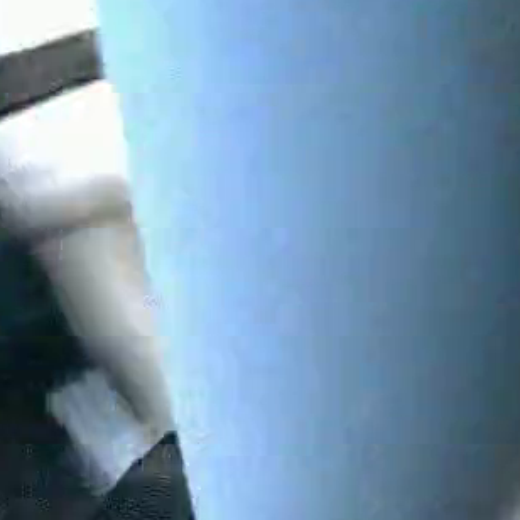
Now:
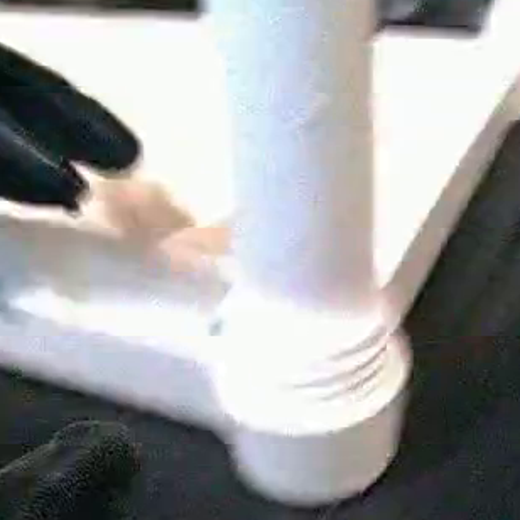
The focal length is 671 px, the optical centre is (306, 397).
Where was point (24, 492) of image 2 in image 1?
on the gripper
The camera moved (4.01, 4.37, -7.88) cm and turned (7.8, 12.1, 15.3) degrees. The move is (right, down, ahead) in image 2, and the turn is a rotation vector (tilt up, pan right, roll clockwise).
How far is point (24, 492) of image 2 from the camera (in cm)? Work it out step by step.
Match in image 1: it moves with the camera, so can't triangulate
Estimated depth: about 7.7 cm
